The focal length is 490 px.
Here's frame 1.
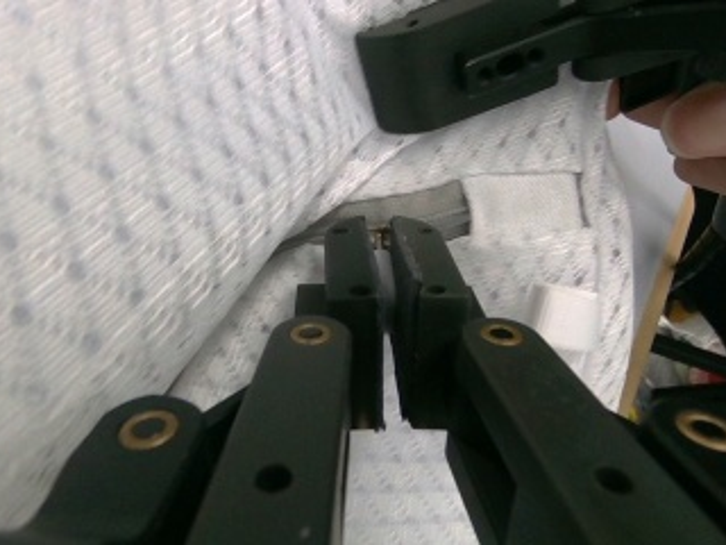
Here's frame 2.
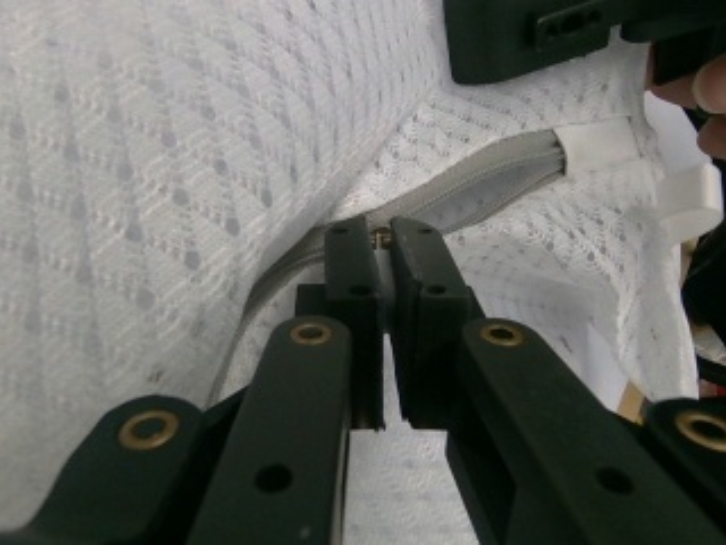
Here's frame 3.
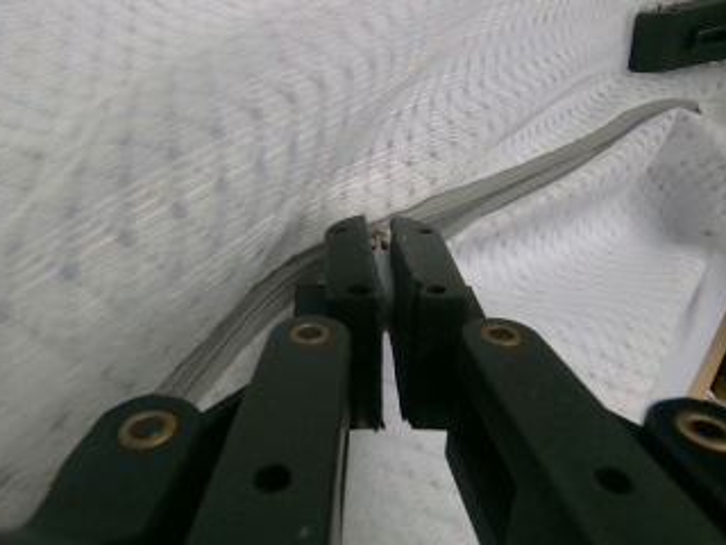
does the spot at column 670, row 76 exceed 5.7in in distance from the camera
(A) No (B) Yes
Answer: (B) Yes
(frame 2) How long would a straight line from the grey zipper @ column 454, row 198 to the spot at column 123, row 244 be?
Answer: 4in
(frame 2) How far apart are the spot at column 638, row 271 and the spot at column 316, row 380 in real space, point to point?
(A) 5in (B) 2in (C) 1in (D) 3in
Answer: (A) 5in
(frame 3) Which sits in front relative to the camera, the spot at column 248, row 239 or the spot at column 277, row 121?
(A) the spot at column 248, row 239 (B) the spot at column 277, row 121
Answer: (A) the spot at column 248, row 239
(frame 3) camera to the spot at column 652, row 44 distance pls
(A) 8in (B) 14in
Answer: (A) 8in
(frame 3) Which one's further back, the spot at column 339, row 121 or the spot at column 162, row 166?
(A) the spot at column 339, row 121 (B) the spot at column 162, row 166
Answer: (A) the spot at column 339, row 121
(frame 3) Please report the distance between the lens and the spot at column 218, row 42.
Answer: 5in
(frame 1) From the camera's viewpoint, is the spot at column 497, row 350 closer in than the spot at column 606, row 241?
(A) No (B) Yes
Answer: (B) Yes
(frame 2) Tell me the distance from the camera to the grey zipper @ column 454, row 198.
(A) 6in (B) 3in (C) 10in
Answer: (A) 6in
